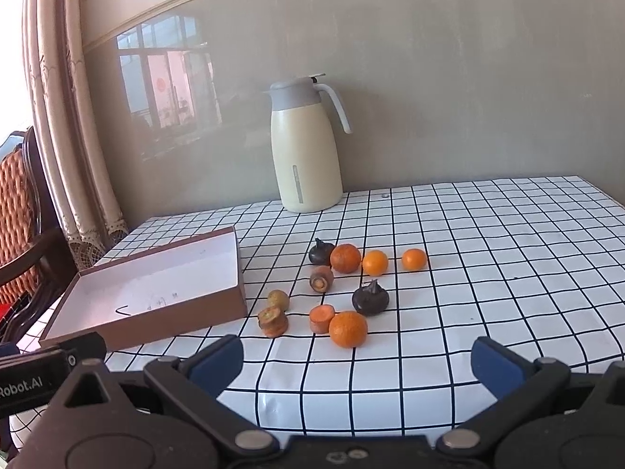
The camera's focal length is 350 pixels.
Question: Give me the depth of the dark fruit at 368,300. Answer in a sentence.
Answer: The camera's distance to the dark fruit at 368,300 comes out to 15.8 inches.

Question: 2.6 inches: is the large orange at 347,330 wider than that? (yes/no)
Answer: No

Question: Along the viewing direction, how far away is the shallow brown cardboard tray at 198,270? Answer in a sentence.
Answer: The shallow brown cardboard tray at 198,270 is at a depth of 21.5 inches.

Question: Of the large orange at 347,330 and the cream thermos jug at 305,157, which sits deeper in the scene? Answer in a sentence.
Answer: Measured from the camera, the farther of the large orange at 347,330 and the cream thermos jug at 305,157 is the cream thermos jug.

